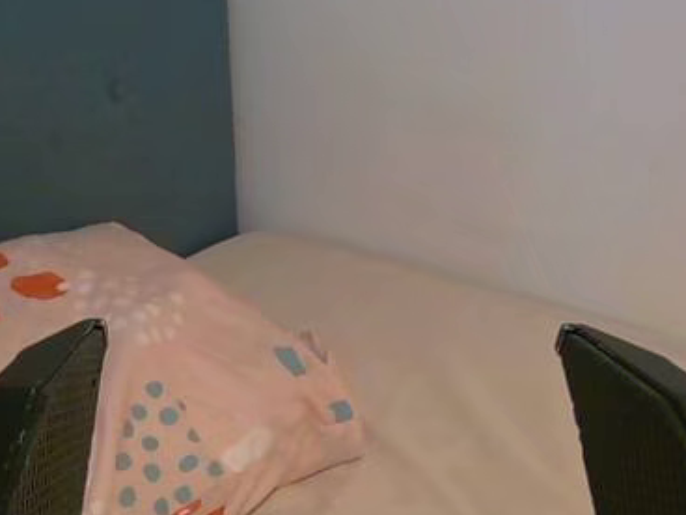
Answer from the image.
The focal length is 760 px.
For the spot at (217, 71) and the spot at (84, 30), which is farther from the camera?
spot at (217, 71)
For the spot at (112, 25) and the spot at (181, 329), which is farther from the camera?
spot at (112, 25)
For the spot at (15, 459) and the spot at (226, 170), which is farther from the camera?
spot at (226, 170)
